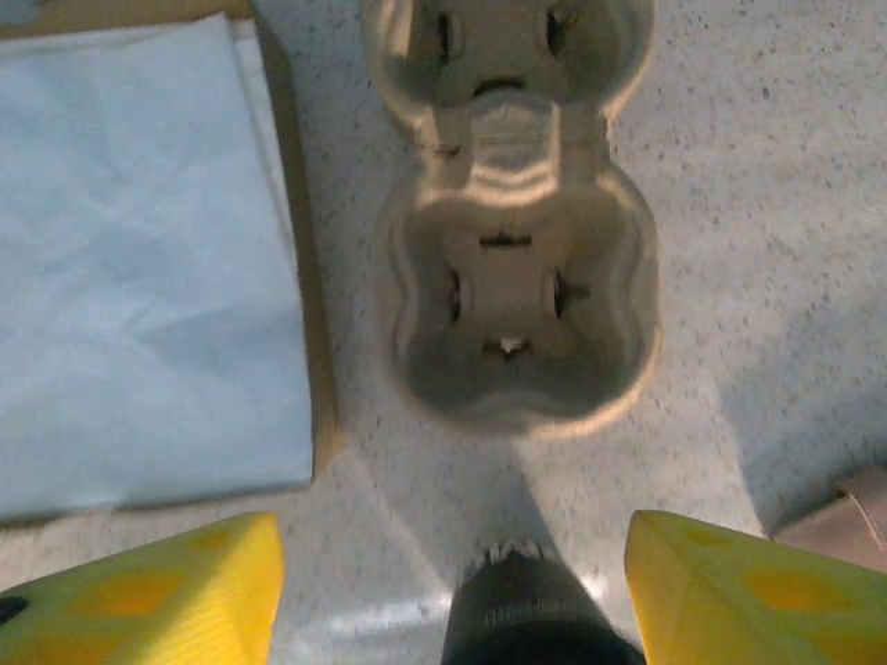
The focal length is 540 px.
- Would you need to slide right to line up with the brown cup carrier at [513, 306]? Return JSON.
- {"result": true}
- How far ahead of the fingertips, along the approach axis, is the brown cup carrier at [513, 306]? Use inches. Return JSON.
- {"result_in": 6.0}
